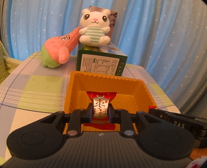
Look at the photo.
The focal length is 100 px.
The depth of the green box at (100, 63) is 38 centimeters.
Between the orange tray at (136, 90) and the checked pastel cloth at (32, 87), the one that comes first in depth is the checked pastel cloth.
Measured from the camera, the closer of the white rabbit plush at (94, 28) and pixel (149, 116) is pixel (149, 116).
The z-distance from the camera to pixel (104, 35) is 35 centimeters.
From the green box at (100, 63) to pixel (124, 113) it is 30 centimeters.
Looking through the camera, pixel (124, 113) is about 9 centimeters away.
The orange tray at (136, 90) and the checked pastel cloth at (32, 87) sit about 40 centimeters from each other.
